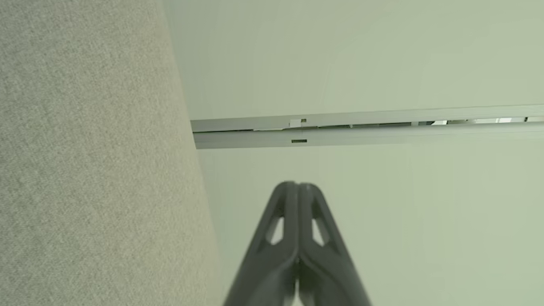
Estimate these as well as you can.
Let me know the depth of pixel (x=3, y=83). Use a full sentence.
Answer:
The range from the camera to pixel (x=3, y=83) is 192 mm.
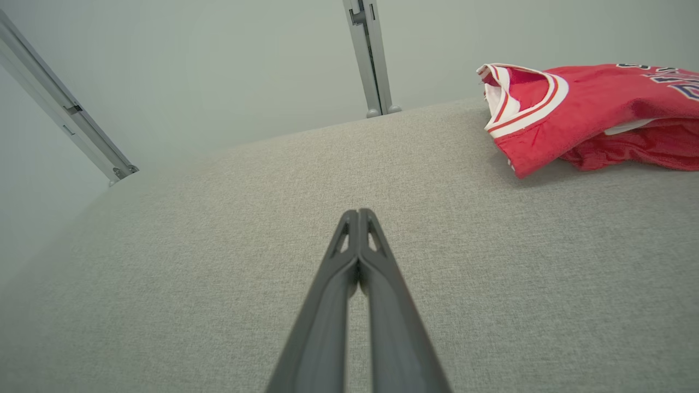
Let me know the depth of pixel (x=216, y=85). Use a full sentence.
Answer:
The range from the camera to pixel (x=216, y=85) is 818 mm.
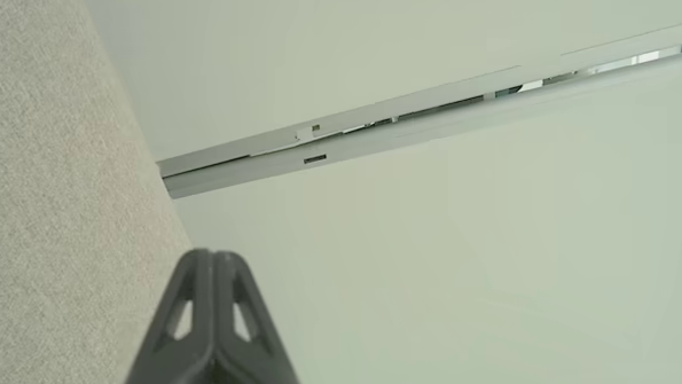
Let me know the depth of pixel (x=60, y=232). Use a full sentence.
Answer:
The range from the camera to pixel (x=60, y=232) is 275 mm.
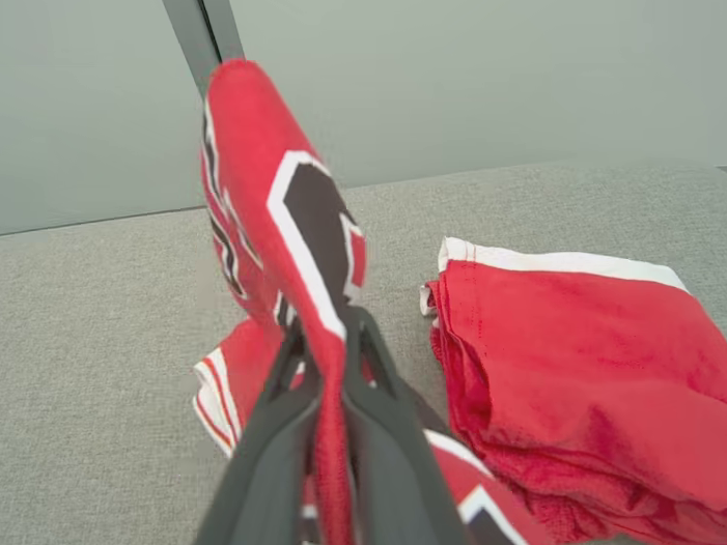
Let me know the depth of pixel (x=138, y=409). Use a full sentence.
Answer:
The range from the camera to pixel (x=138, y=409) is 305 mm.
